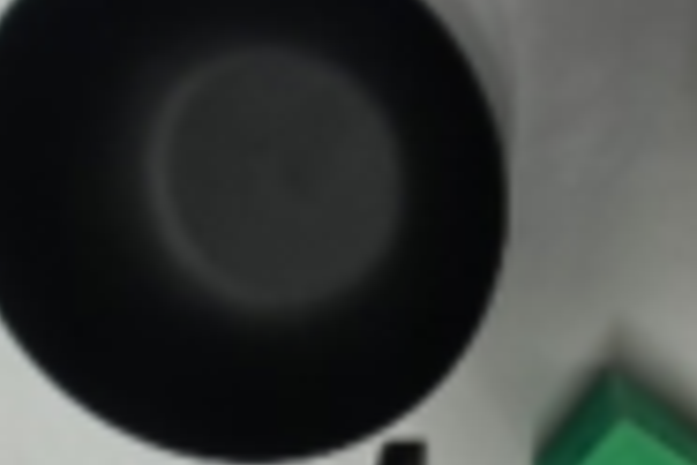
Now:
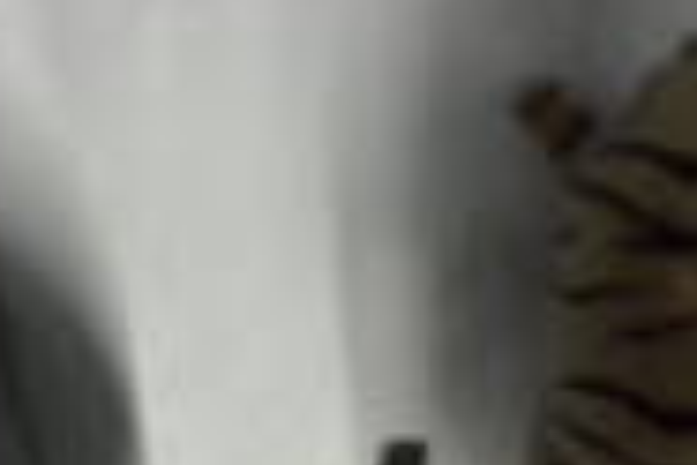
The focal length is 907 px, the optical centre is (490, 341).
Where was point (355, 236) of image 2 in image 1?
[673, 40]
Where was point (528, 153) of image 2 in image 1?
out of view
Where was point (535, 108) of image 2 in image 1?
out of view
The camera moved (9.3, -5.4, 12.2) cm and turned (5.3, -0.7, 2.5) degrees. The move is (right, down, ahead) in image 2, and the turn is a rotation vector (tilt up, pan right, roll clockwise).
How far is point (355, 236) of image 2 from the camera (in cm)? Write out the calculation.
Match in image 1: (673, 40)
Lens distortion: small
Without the rotation = (673, 40) rotated by (-5.3, 0.7, -2.5) degrees = (668, 122)
Parallax in x = 668 - 355 = 313 px
Pixels from centre = 668 - 490 = 178 px
Depth = (focal length * move right - pixels from centre * move ahead) / parallax = (907 * 9.3 - 178 * 12.2) / 313 = (8435.1 - 2171.6) / 313 = 6263.5 / 313 = 20.0 cm
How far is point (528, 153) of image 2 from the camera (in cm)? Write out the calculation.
Match in image 1: out of view, so can't triangulate
Depth by eye ≈ 19.5 cm
